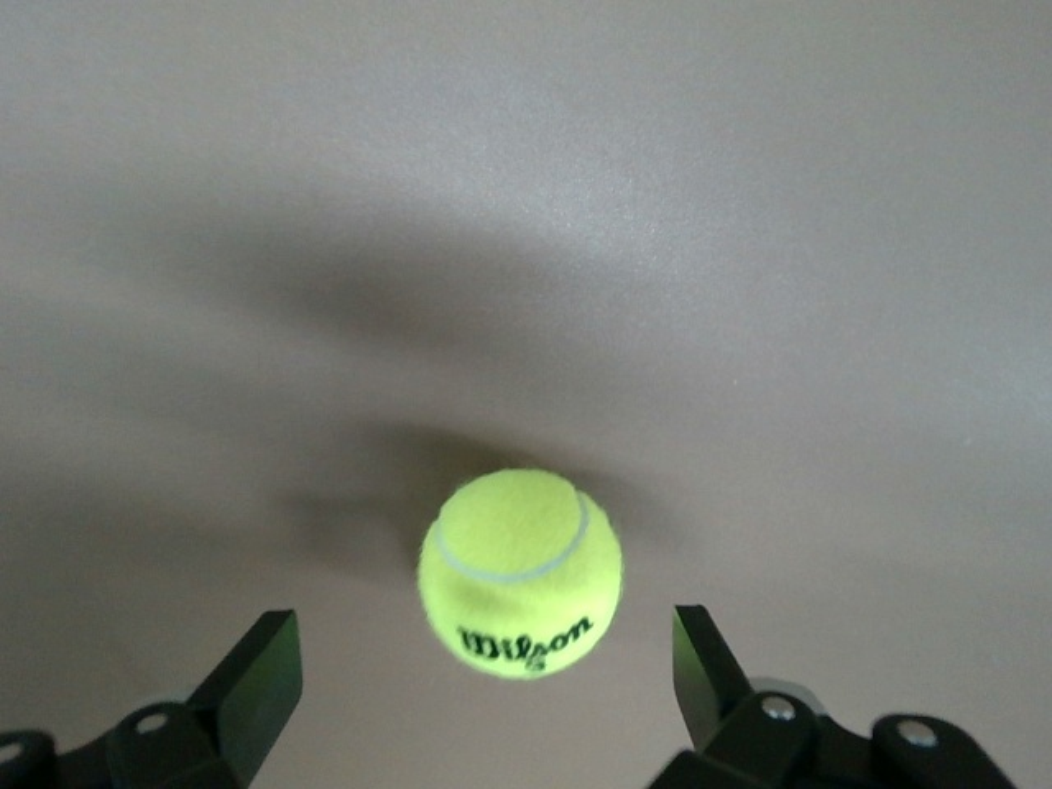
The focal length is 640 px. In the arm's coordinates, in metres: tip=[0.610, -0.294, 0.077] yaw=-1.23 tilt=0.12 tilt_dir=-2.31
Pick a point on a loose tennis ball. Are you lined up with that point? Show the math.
Loose tennis ball: at (521, 572)
Where the gripper would land: (487, 580)
Error right in the image ~ 0.010 m
Error up in the image ~ 0.002 m
Image right, in the arm's axes = (cos(yaw), sin(yaw)) = (cos(-1.23), sin(-1.23)) = (0.334, -0.942)
Image up, in the arm's axes = (-sin(yaw), cos(yaw)) = (0.942, 0.334)
Move = error right * image right + error up * image up = 0.010 * (0.334, -0.942) + 0.002 * (0.942, 0.334) = (0.005, -0.009) m
Target = tip + move = (0.610, -0.294) + (0.005, -0.009) = (0.615, -0.303) m
Length of the move = sqrt(0.005**2 + (-0.009)**2) = 0.010 m
Lined up (within 0.02 m)? 0.010 < 0.02, so yes
